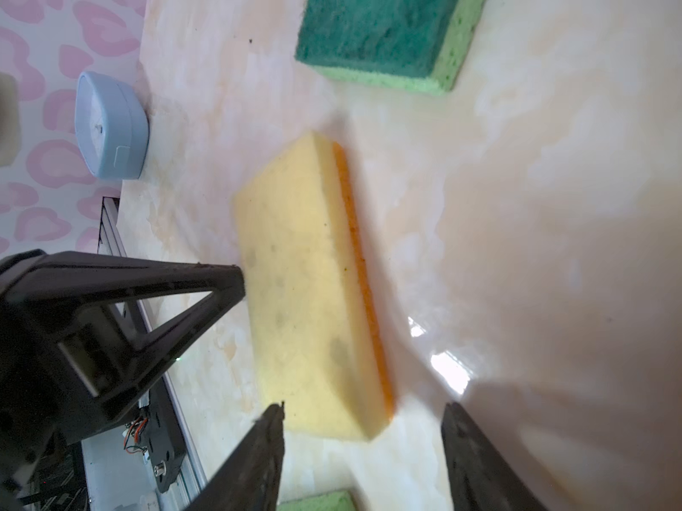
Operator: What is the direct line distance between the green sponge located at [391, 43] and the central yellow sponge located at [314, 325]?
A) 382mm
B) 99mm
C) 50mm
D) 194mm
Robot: B) 99mm
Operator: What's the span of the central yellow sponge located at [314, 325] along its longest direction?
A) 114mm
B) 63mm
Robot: A) 114mm
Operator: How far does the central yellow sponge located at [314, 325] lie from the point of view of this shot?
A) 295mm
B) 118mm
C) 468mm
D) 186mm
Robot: B) 118mm
